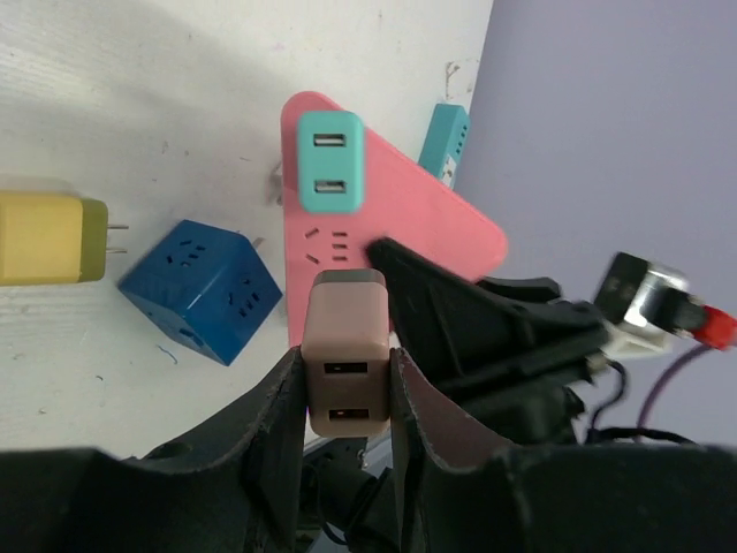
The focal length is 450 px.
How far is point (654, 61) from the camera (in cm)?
58.3
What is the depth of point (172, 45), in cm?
25.3
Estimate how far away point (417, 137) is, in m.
0.526
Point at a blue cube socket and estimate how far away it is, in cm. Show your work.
Position in the image: (331, 141)
Edge pixels: (331, 111), (331, 213)
Size in the image = 213 - 111 = 102 px
Real size ≈ 3.9 cm
Distance from the camera = focal length × real size / size in the image = 450 × 3.9 / 102 = 17.2 cm
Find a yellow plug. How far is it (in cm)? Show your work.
Position in the image: (52, 233)
Edge pixels: (63, 194), (63, 282)
Size in the image = 282 - 194 = 88 px
Real size ≈ 4.1 cm
Distance from the camera = focal length × real size / size in the image = 450 × 4.1 / 88 = 21.0 cm
